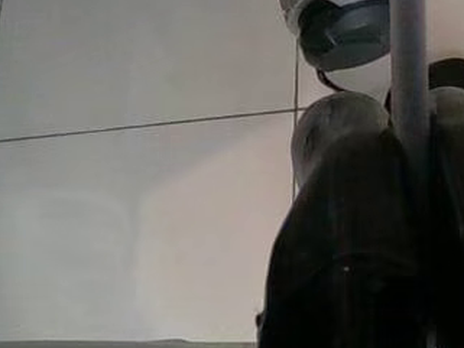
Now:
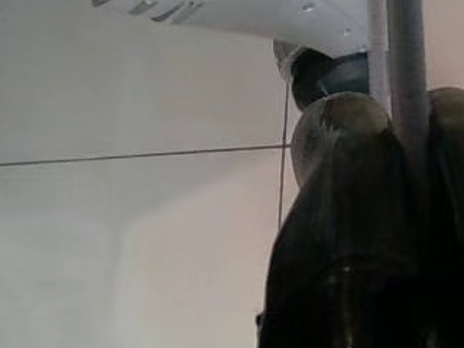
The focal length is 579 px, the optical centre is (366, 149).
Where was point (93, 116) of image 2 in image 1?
[105, 87]
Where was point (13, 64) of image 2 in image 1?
[24, 38]
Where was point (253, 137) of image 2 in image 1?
[265, 102]
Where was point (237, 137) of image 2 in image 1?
[249, 103]
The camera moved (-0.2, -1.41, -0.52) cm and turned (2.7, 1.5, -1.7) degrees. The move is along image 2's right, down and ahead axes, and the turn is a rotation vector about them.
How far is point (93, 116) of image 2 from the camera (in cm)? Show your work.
Same point in image 1: (105, 87)
Lens distortion: small
Without the rotation = (105, 87) rotated by (-2.7, -1.5, 1.7) degrees = (89, 106)
Parallax in y = 106 - 116 = -10 px
Pixels from centre = 106 - 149 = -43 px
Depth = (focal length * move down - pixels from centre * move ahead) / parallax = (579 * (-1.41) - (-43) * (-0.52)) / (-10) = (-816.39 - 22.36) / (-10) = -838.75 / (-10) = 83.9 cm
